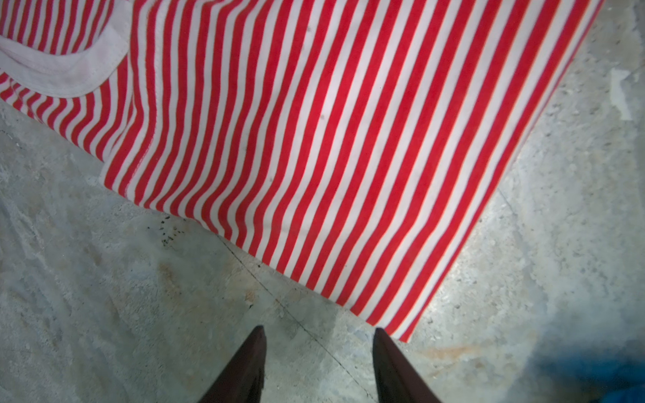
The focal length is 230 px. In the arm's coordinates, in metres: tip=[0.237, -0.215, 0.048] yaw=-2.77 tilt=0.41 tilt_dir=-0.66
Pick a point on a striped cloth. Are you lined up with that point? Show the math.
Striped cloth: pixel (323, 126)
Where the gripper would land: (331, 289)
Gap right in the image ~ -0.003 m
Gap up in the image ~ 0.086 m
Image right, in the arm's axes = (cos(yaw), sin(yaw)) = (cos(-2.77), sin(-2.77)) = (-0.932, -0.363)
Image up, in the arm's axes = (-sin(yaw), cos(yaw)) = (0.363, -0.932)
Move = gap right * image right + gap up * image up = -0.003 * (-0.932, -0.363) + 0.086 * (0.363, -0.932) = (0.034, -0.079) m
Target = tip + move = (0.237, -0.215) + (0.034, -0.079) = (0.271, -0.294) m
Length of the move = sqrt(0.034**2 + (-0.079)**2) = 0.086 m
Lined up (within 0.02 m)? 0.086 >= 0.02, so no
